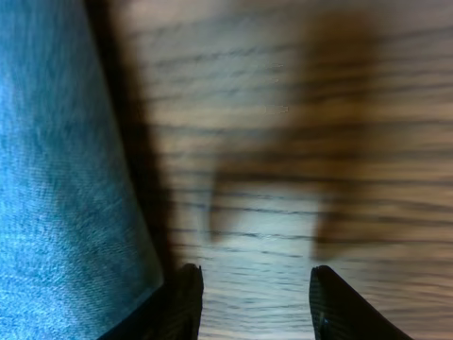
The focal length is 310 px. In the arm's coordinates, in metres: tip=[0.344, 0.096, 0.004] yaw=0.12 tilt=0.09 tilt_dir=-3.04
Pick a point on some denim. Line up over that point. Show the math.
Denim: at (59, 270)
Spot straight below the gripper: (258, 253)
Offset right in the image ≈ -0.063 m
Offset up in the image ≈ 0.002 m
Image right, in the arm's axes = (cos(yaw), sin(yaw)) = (cos(0.12), sin(0.12)) = (0.993, 0.120)
Image up, in the arm's axes = (-sin(yaw), cos(yaw)) = (-0.120, 0.993)
Move = offset right × image right + offset up × image up = -0.063 × (0.993, 0.120) + 0.002 × (-0.120, 0.993) = (-0.063, -0.006) m
New position = tip + move = (0.344, 0.096) + (-0.063, -0.006) = (0.281, 0.090) m
Length of the move = √((-0.063)² + (-0.006)²) = 0.063 m
Lined up already (within 0.02 m)? 0.063 ≥ 0.02, so no
